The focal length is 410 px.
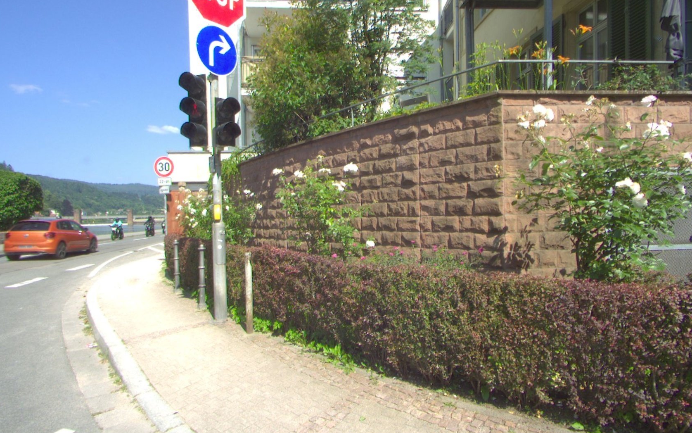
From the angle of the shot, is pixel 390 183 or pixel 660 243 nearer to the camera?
pixel 660 243

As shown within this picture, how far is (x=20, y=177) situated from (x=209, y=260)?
1012 inches

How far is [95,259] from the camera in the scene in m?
14.3

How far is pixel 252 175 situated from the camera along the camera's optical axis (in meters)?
8.45

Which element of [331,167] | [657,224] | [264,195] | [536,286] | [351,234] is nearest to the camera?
[657,224]

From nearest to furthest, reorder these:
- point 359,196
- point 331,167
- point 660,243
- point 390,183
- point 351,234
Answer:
1. point 660,243
2. point 351,234
3. point 390,183
4. point 359,196
5. point 331,167

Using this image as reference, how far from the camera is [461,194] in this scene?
4500 mm

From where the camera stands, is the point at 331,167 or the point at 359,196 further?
the point at 331,167

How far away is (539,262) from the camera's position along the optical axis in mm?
4191

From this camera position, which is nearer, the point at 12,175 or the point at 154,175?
the point at 154,175

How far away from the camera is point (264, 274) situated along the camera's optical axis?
4633mm

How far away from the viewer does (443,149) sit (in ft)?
15.3

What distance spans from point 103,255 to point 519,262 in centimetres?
1627

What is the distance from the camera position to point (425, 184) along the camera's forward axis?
4.84 m

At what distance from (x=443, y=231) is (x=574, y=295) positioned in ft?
4.68

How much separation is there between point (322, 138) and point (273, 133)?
6.13 ft

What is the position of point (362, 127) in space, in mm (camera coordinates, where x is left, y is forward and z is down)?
(-268, 6498, -1374)

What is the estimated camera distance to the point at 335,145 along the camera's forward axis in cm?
604

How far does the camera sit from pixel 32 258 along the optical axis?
1449cm

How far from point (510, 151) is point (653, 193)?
1.71 m

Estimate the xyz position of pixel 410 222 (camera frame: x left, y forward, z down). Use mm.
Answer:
(-790, 4998, 68)

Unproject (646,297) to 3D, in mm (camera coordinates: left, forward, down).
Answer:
(-2553, 3502, 661)

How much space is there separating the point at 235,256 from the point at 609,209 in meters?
4.19
